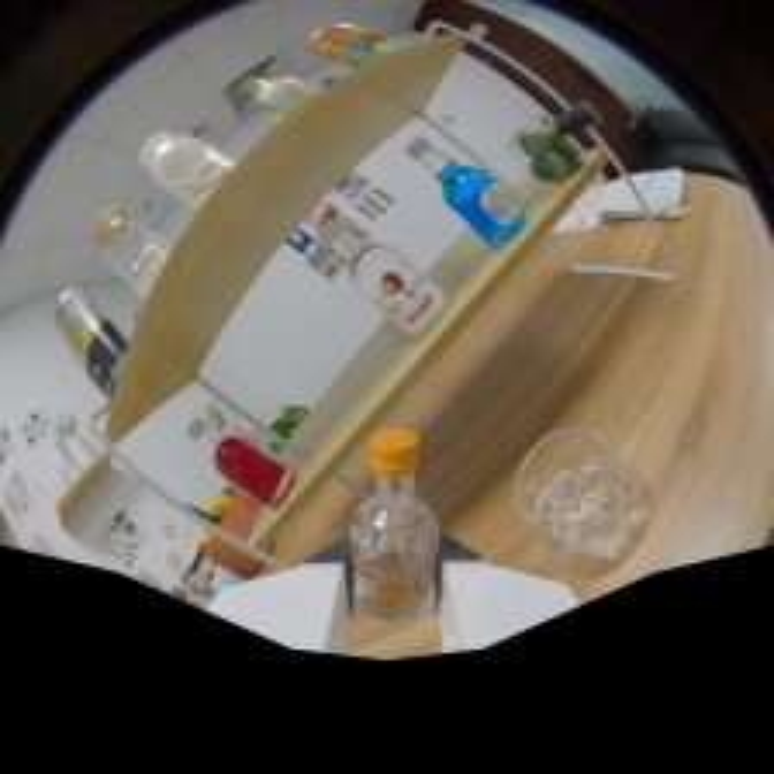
Input: Going sideways from the left border of the picture to the white bottle at column 381, row 274, would the path cross the red bottle at column 247, row 468's horizontal position?
Output: yes
Input: To put the red bottle at column 247, row 468 on the opposite side of the blue bottle at column 471, row 191 in the camera's view, should it be moved right or left?
Output: right
Input: If the photo is cropped starting at the lower edge, would the red bottle at column 247, row 468 be removed before the white bottle at column 381, row 274?
Output: yes
